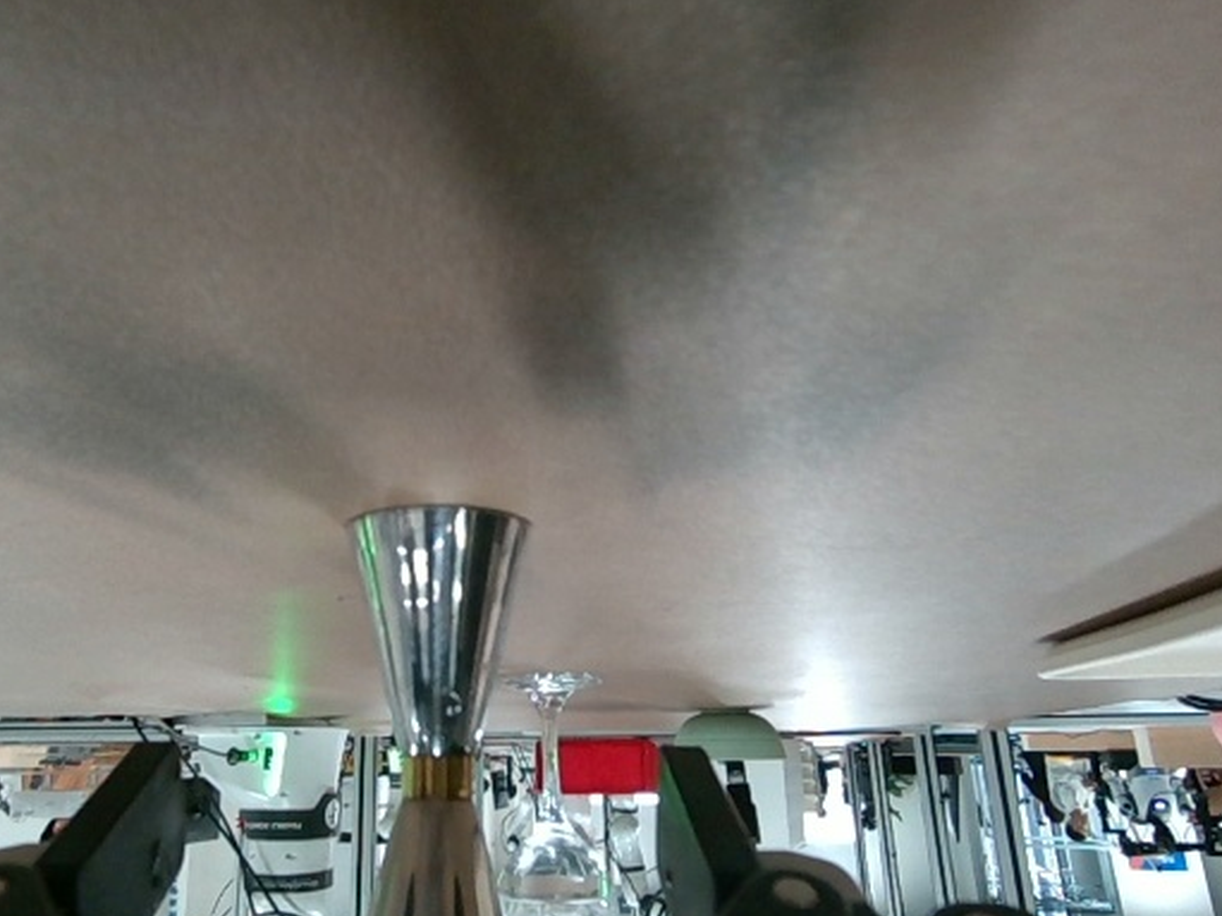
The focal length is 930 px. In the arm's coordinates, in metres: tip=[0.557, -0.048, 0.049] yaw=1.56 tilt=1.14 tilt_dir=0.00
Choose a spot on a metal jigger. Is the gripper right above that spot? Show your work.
Metal jigger: at (434, 713)
Going straight down, the gripper lands at: (415, 512)
Error right in the image ≈ 0.002 m
Error up in the image ≈ -0.020 m
Image right, in the arm's axes = (cos(yaw), sin(yaw)) = (cos(1.56), sin(1.56)) = (0.011, 1.000)
Image up, in the arm's axes = (-sin(yaw), cos(yaw)) = (-1.000, 0.011)
Move = error right * image right + error up * image up = 0.002 * (0.011, 1.000) + (-0.020) * (-1.000, 0.011) = (0.020, 0.002) m
Goal = tip + move = (0.557, -0.048) + (0.020, 0.002) = (0.577, -0.046) m
Length of the move = sqrt(0.020^2 + 0.002^2) = 0.02010 m
Lined up (within 0.02 m)? 0.02010 >= 0.02, so no
